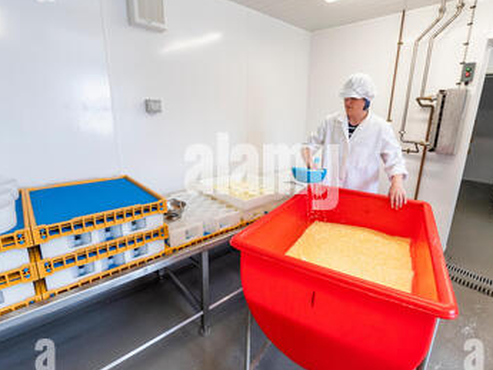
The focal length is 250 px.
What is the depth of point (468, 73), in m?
2.213
